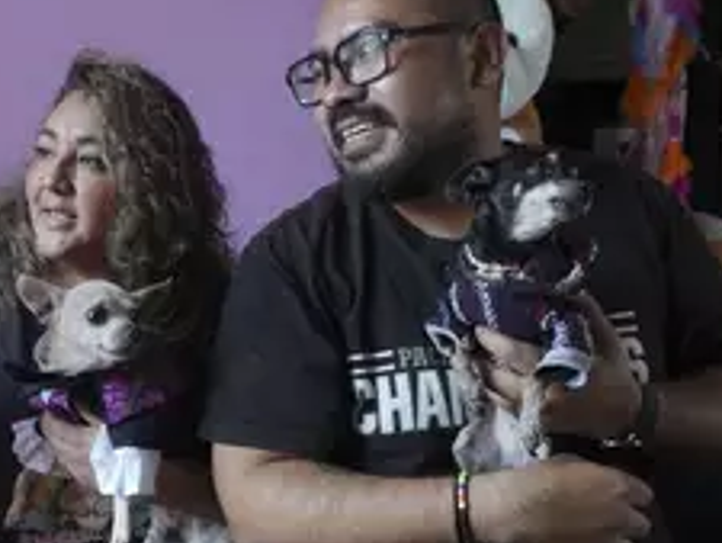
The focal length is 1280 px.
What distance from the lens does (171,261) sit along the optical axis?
1.71 meters

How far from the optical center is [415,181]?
1675 mm

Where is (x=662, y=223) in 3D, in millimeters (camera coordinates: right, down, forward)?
(374, -60, 1735)

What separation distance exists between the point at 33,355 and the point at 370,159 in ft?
1.66

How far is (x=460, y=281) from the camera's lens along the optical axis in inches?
57.8

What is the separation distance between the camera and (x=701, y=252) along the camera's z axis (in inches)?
68.8

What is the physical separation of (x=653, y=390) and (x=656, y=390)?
1 cm

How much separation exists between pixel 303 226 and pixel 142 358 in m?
0.26

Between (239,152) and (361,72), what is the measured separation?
1.21 metres

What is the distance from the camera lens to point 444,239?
164cm

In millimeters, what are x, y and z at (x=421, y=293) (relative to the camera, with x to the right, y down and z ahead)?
(69, 28, 1589)

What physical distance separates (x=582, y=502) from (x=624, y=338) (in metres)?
0.26

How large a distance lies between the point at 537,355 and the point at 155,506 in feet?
1.75

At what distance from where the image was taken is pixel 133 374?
156 cm

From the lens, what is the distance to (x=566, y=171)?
4.76 ft

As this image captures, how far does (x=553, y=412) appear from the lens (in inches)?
57.8

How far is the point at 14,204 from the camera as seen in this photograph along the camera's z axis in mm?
1801

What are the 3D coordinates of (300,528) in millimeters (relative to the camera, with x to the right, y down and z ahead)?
(-71, 293, 1462)
